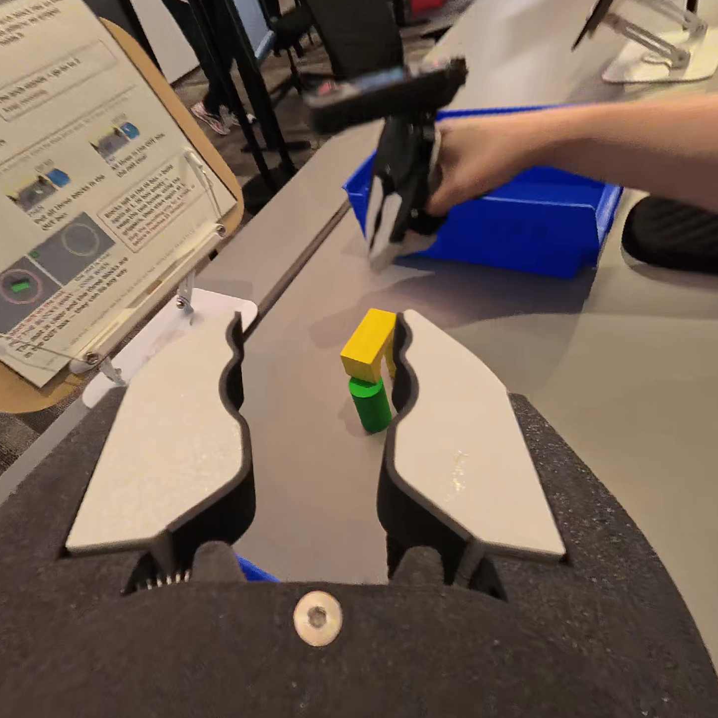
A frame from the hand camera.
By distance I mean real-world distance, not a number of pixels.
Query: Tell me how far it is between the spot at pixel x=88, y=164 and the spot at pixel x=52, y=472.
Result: about 390 mm
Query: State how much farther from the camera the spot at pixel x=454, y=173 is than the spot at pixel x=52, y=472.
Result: about 273 mm
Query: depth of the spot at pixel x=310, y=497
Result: about 370 mm
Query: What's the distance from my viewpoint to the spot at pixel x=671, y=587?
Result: about 64 mm
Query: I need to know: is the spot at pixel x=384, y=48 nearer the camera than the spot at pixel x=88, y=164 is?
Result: no
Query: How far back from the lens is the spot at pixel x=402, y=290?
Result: about 512 mm
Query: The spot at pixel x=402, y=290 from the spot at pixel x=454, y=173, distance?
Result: about 187 mm
